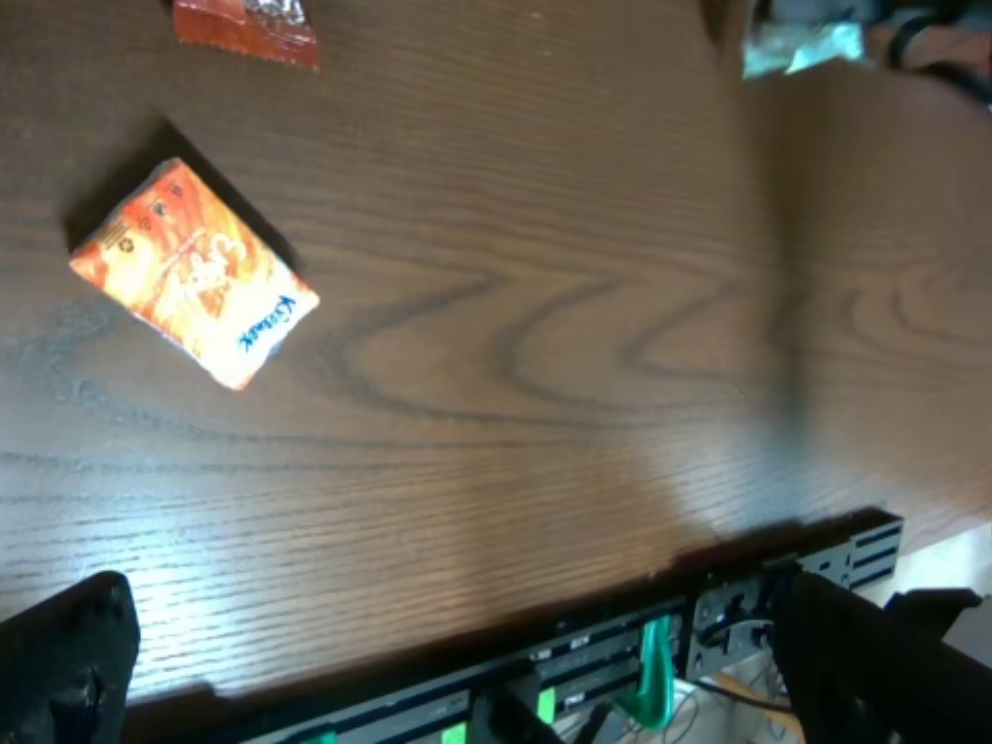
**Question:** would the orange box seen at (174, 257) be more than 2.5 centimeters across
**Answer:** Yes

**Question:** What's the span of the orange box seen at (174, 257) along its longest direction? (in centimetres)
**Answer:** 7.3

